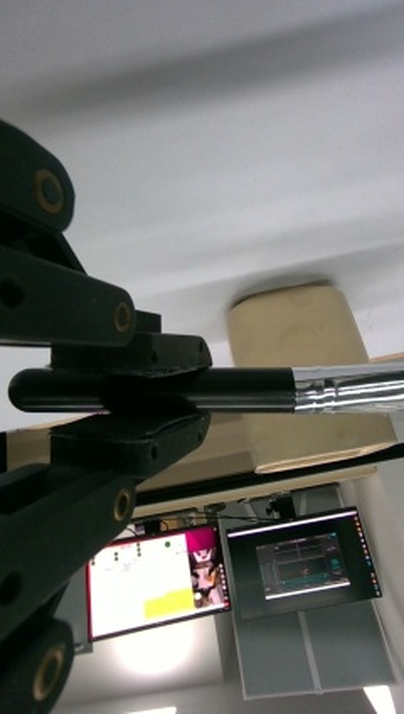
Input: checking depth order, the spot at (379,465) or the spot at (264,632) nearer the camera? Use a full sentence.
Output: Comparing the spot at (379,465) with the spot at (264,632), the nearer to the camera is the spot at (379,465).
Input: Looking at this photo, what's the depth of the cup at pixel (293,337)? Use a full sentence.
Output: The cup at pixel (293,337) has a depth from the camera of 0.22 meters.
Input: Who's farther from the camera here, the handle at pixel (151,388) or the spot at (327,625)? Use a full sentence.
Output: Comparing the spot at (327,625) and the handle at pixel (151,388), the more distant object is the spot at (327,625).
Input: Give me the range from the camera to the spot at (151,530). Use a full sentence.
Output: The z-distance from the camera to the spot at (151,530) is 1.71 meters.
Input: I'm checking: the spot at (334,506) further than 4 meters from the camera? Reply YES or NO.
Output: NO
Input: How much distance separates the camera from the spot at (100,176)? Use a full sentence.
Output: The scene depth at the spot at (100,176) is 0.14 meters.
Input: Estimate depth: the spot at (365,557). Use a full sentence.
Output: The spot at (365,557) lies at roughly 1.58 meters from the camera.
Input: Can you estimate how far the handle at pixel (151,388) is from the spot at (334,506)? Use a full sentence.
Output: The estimated distance from the handle at pixel (151,388) to the spot at (334,506) is 2.12 meters.
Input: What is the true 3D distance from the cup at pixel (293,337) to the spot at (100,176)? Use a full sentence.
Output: The real-world distance between the cup at pixel (293,337) and the spot at (100,176) is approximately 0.14 meters.
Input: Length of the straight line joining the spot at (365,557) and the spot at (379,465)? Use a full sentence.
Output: As the crow flies, the spot at (365,557) to the spot at (379,465) is 0.58 meters.
